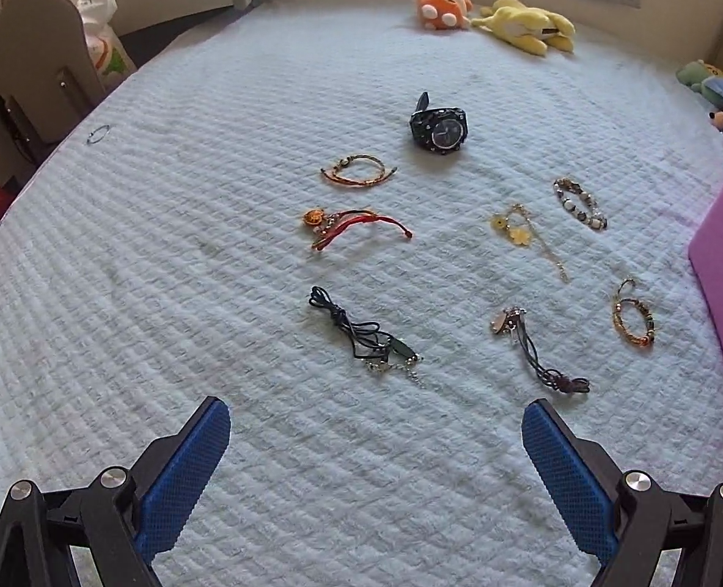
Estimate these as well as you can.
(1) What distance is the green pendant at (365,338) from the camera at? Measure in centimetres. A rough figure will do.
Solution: around 27 centimetres
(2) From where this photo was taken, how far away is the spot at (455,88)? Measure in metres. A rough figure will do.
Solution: around 0.51 metres
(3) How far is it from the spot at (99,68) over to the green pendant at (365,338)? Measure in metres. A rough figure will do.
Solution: around 0.94 metres
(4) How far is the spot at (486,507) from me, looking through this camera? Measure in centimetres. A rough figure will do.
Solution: around 20 centimetres
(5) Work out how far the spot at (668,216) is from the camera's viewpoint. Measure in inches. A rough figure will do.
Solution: around 14 inches
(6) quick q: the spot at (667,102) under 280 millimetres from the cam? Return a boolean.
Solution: false
